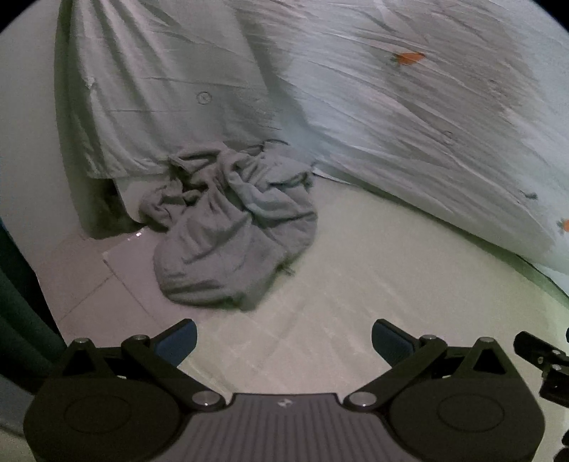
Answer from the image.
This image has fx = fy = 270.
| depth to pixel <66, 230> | 38 centimetres |
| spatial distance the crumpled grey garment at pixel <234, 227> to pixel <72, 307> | 30 centimetres |
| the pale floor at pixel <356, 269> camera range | 38 centimetres |
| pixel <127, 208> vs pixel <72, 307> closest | pixel <72, 307> |
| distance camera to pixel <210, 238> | 38 centimetres |
